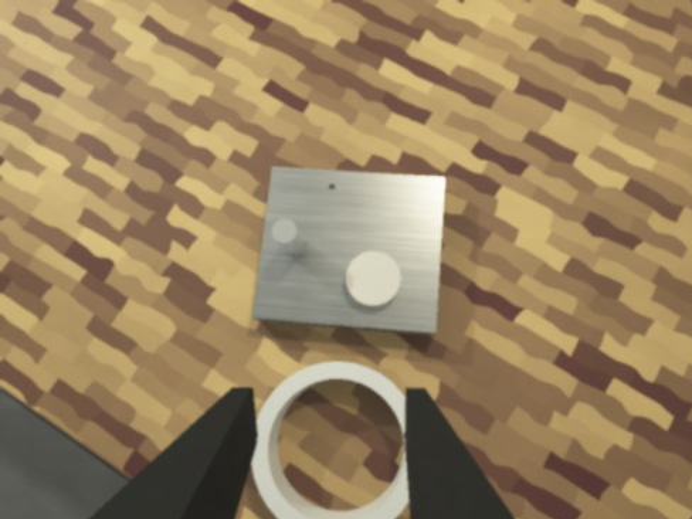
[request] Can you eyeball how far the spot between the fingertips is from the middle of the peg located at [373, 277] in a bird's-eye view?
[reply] 63 mm.
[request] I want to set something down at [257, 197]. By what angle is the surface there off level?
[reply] 0 degrees.
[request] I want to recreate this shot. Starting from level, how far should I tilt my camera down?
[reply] 76 degrees.
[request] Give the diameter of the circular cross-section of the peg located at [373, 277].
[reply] 32 mm.
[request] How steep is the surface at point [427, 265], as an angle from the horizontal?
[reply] 0 degrees.
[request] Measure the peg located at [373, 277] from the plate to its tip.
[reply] 8 mm.
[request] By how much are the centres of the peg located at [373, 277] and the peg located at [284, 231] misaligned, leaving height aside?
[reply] 53 mm.
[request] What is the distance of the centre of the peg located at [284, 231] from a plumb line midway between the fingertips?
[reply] 96 mm.
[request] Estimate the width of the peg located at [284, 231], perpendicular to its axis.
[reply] 14 mm.
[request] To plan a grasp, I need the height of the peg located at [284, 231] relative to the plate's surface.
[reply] 32 mm.
